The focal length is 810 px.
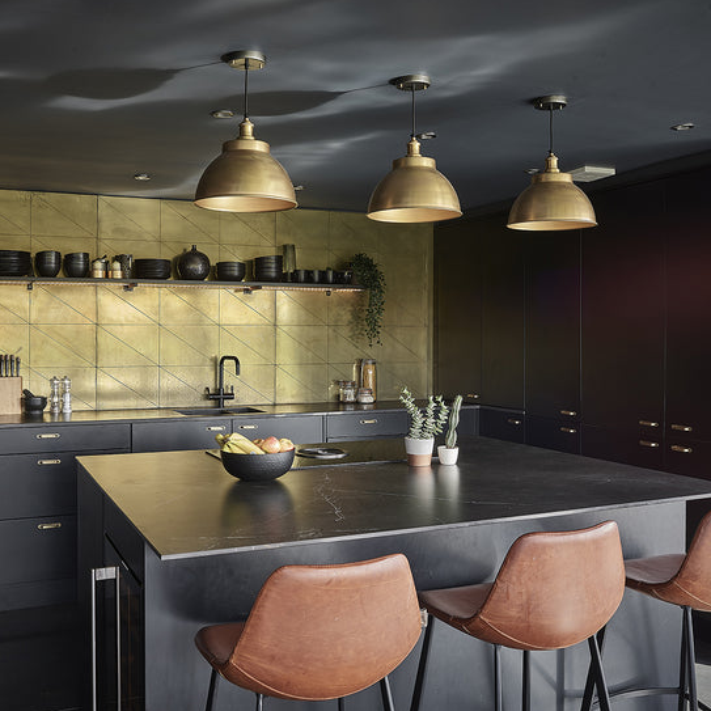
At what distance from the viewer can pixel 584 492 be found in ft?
8.64

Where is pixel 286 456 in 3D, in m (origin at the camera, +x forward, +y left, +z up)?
(2.83, 0.24, -0.35)

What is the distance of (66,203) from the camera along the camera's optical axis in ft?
17.4

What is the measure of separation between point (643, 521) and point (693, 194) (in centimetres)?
208

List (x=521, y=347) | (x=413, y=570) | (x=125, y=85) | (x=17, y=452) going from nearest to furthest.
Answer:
1. (x=413, y=570)
2. (x=125, y=85)
3. (x=17, y=452)
4. (x=521, y=347)

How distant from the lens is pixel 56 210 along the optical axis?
526 cm

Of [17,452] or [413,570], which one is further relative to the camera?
[17,452]

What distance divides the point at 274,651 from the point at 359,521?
53cm

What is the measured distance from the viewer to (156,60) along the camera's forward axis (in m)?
2.79

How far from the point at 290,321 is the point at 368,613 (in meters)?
4.26

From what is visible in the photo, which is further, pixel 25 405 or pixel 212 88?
pixel 25 405

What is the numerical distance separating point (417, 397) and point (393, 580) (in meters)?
4.58

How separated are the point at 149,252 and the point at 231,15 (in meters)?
3.29

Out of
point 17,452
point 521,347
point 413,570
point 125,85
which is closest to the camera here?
point 413,570

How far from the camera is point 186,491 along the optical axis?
266 cm

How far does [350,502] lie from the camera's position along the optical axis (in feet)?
8.20

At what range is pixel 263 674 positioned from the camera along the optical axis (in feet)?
5.85

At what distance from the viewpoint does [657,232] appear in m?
4.34

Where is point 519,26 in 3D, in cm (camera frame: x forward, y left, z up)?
(248, -50, 100)

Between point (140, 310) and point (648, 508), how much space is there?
3758 mm

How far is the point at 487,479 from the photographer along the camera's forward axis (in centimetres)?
289

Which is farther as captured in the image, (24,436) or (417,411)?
(24,436)

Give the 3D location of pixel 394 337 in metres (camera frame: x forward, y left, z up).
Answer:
(6.31, -0.31, 0.14)
